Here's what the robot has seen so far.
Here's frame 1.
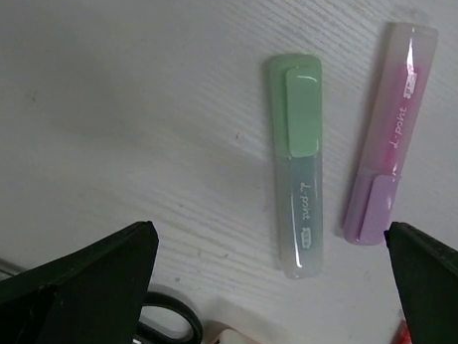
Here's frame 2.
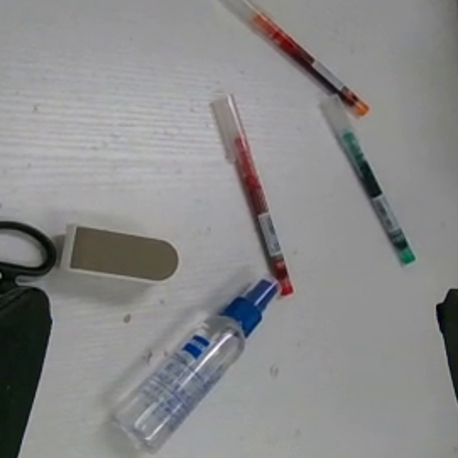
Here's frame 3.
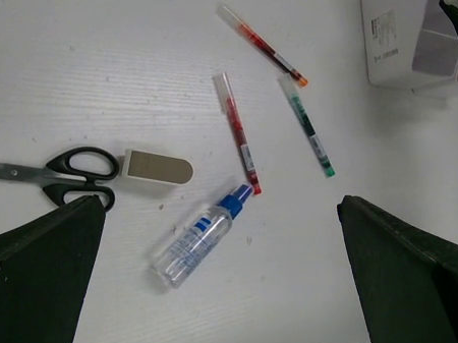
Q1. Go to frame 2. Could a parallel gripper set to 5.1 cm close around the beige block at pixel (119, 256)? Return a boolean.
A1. true

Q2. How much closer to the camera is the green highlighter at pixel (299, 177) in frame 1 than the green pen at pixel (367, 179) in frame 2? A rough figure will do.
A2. 30 cm

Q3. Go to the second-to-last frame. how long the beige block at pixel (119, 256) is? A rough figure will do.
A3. 6 cm

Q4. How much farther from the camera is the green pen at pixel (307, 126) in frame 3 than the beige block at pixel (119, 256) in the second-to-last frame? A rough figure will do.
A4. 13 cm

